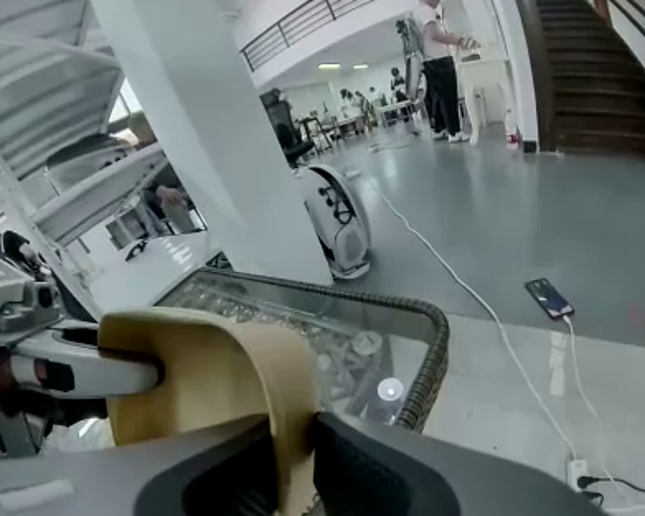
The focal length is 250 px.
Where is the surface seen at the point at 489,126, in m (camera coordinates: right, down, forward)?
(2.049, -1.682, 2.712)

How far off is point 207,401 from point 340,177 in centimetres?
92.0

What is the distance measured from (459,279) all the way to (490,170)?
1.183m

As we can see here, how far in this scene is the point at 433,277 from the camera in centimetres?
82.1

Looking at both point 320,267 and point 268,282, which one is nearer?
point 268,282

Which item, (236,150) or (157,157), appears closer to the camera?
(236,150)

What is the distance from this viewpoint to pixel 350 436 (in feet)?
0.229

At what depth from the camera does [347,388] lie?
221 mm

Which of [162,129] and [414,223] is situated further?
[414,223]

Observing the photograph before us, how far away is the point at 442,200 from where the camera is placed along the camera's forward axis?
1308mm

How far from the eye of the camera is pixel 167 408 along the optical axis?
0.438ft

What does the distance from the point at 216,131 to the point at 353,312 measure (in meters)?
0.573

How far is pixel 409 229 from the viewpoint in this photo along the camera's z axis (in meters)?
1.153

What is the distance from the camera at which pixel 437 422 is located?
545 millimetres

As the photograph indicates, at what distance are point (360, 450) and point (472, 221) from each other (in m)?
1.197

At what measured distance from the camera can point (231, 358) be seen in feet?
0.425

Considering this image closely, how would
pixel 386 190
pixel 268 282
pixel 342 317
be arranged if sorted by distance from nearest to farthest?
pixel 342 317 < pixel 268 282 < pixel 386 190

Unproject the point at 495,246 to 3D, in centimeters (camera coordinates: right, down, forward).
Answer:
(64.2, -5.9, 84.6)

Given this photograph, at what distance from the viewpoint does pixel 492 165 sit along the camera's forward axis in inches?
61.42

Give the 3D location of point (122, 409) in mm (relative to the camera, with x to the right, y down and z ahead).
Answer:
(-140, 102, 124)

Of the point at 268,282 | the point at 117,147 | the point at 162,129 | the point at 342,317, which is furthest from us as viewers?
the point at 117,147

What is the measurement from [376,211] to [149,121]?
118.4cm

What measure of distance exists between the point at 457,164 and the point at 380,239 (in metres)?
1.157
